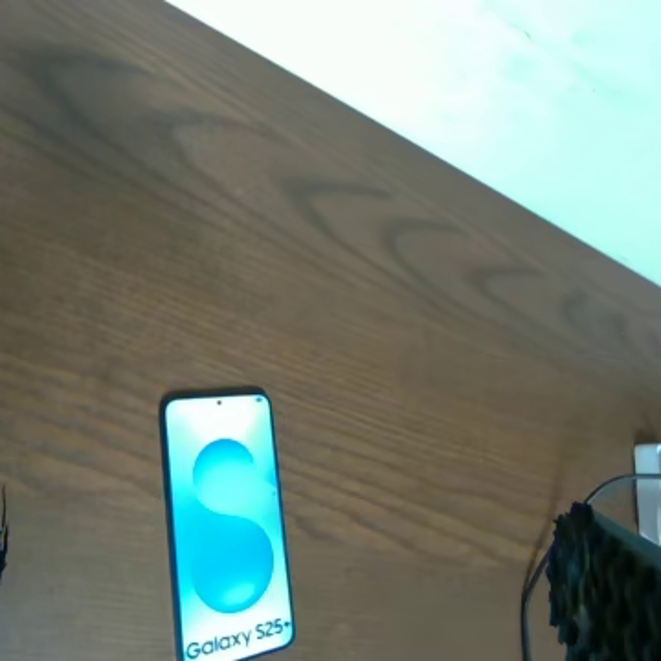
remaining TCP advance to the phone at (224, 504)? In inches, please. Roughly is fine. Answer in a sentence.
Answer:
Depth-wise, along the approach, the phone at (224, 504) lies in front of the fingers by 8in.
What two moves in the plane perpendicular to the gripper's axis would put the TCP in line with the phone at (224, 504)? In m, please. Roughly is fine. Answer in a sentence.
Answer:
The sideways and vertical offset from the gripper's axis to the phone at (224, 504) is 0.03m left and 0.18m down.
